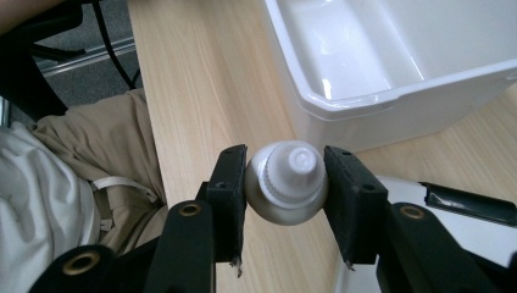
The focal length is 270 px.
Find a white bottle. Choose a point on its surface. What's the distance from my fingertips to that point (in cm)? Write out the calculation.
Where the fingertips would meet: pixel (279, 161), depth: about 11.2 cm
White bottle: pixel (287, 183), depth: about 8.3 cm
Forward = object depth - fingertip depth = 8.3 - 11.2 = -2.9 cm
Right of the fingertips: about 0.0 cm
Down from the fingertips: about 0.5 cm
Total distance = sqrt(forward^2 + right^2 + down^2) = sqrt((-2.9)^2 + 0.0^2 + 0.5^2) = 2.9 cm
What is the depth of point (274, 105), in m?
0.30
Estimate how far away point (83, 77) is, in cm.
116.6
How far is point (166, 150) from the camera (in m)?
0.30
